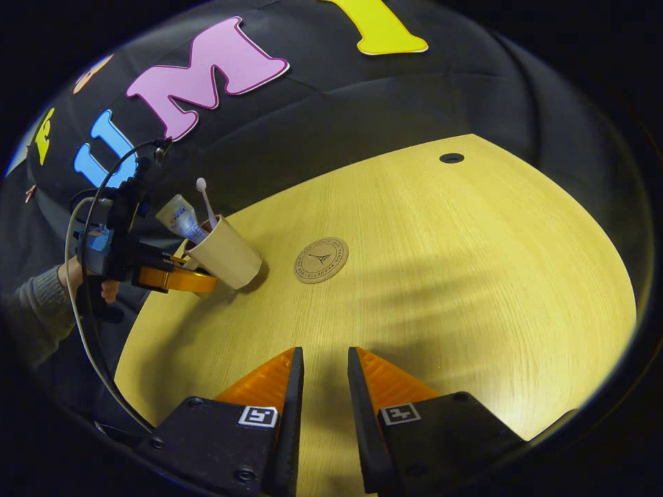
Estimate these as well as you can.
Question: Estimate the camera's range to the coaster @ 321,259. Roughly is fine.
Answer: ~34 cm

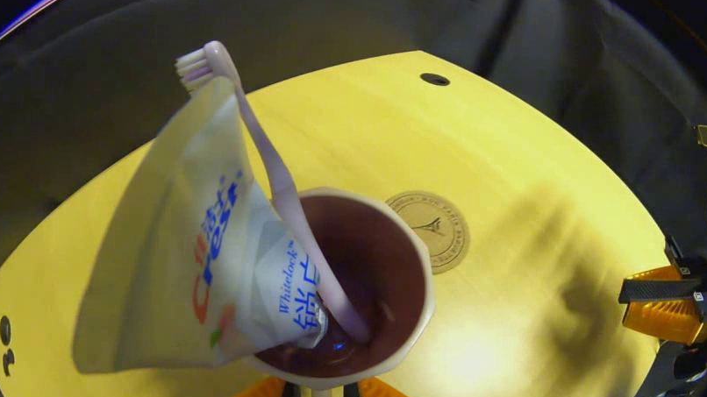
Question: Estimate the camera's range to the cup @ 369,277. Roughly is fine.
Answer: ~12 cm

